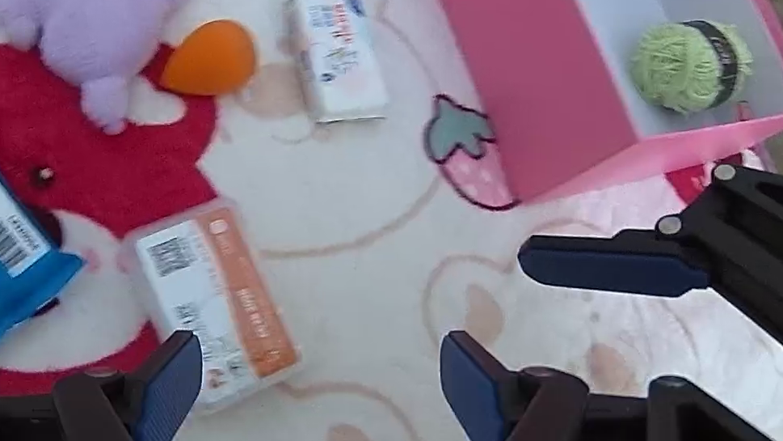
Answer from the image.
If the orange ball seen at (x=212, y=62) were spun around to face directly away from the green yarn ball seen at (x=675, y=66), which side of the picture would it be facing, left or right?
Left.
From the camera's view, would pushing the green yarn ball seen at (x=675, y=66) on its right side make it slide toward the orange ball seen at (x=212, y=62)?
Yes.
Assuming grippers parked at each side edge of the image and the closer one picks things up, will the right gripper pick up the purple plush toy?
No.
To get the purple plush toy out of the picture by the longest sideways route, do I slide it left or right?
Right.
